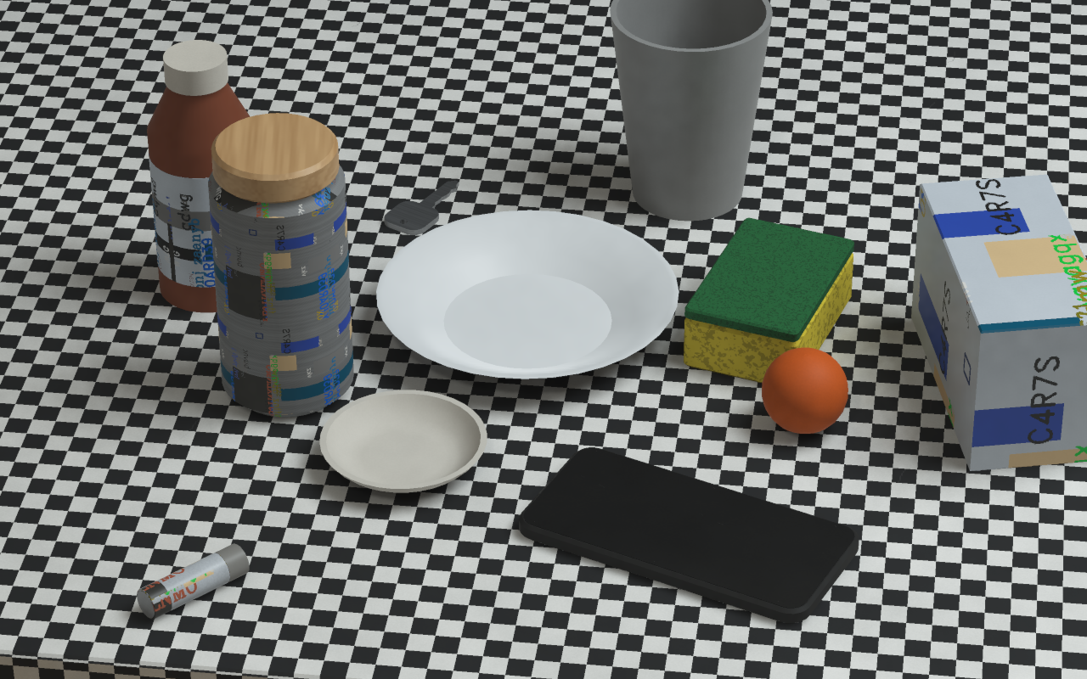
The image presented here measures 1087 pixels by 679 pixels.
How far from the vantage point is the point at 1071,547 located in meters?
1.551

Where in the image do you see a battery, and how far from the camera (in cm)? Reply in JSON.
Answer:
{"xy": [193, 581], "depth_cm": 151.5}

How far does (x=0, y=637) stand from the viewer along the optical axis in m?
1.504

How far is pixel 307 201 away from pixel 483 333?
0.149 meters

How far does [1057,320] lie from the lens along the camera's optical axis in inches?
61.41

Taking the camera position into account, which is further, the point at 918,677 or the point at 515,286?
the point at 515,286

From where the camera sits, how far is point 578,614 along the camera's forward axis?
4.969ft

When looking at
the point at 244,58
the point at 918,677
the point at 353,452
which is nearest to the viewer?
the point at 918,677

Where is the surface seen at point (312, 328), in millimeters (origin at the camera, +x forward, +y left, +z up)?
(1604, 106, 5)

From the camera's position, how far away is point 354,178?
1807 mm

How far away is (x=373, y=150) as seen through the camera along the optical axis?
183.0 centimetres

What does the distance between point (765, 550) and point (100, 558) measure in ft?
0.960

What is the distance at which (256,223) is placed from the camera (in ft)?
5.145

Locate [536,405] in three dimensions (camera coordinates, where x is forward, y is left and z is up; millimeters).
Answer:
(1642, 3, -31)

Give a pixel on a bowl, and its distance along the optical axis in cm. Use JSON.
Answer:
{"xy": [403, 440], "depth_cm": 161.2}

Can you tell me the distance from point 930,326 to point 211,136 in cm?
35.1

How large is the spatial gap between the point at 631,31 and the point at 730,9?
5.1cm

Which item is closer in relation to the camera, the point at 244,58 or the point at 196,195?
the point at 196,195

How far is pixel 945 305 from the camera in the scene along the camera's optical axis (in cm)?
162.0
